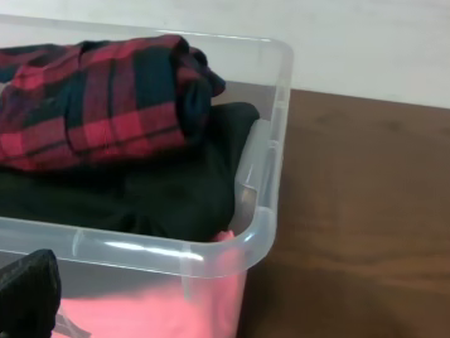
**Measure how far the plaid garment seen at (38, 95) is from the gripper's fingertips. [centimetres]**
19.2

**Calculate the tool-frame translation, excluding approach, that aligns the gripper with the pink cloth seen at (177, 309). [centimetres] Count right and down as positive.**
(-4.1, 8.5)

**fingertips to the pink cloth seen at (177, 309), forward component along the gripper's pointing direction only? [centimetres]**
7.2

